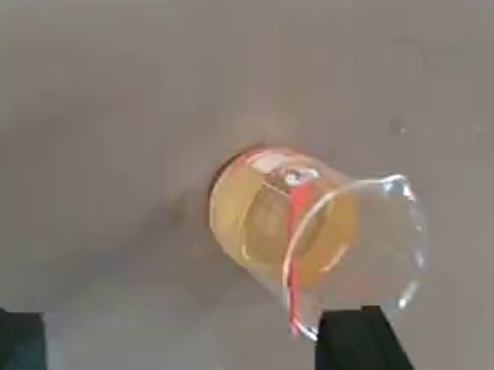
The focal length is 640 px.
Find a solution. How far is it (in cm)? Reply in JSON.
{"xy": [263, 218], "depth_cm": 30.4}
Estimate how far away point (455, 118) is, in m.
0.418
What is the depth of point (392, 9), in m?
0.383
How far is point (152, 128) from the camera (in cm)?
33.7
